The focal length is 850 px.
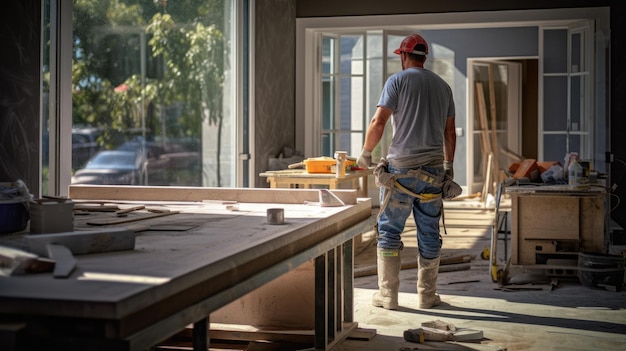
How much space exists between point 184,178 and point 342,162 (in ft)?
7.53

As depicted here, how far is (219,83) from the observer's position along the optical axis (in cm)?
849

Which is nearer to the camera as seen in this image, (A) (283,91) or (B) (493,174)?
(A) (283,91)

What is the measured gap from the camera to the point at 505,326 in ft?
16.6

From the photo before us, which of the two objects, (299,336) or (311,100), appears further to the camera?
(311,100)

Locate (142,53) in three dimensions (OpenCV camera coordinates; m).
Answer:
(-1.69, -1.21, 8.42)

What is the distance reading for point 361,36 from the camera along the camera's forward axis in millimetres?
9883

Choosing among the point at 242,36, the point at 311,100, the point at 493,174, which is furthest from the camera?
the point at 493,174

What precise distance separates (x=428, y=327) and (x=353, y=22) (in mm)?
5450

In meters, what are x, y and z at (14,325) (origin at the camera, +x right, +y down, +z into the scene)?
(-0.67, 0.33, 1.89)

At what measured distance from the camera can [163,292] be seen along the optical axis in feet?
6.70

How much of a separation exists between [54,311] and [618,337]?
3758 mm

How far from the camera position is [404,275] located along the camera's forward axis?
6.89 meters

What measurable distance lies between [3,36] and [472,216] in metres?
8.73

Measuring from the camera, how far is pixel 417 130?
5480 mm

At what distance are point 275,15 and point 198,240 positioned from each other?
6.56 meters

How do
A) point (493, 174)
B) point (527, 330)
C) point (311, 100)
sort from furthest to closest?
point (493, 174) > point (311, 100) > point (527, 330)

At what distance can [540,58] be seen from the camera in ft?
33.3

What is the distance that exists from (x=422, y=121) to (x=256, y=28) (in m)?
3.44

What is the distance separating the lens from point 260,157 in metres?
8.66

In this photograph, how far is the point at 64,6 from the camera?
15.7ft

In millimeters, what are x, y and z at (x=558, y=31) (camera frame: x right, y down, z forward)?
(3742, -2195, 12922)
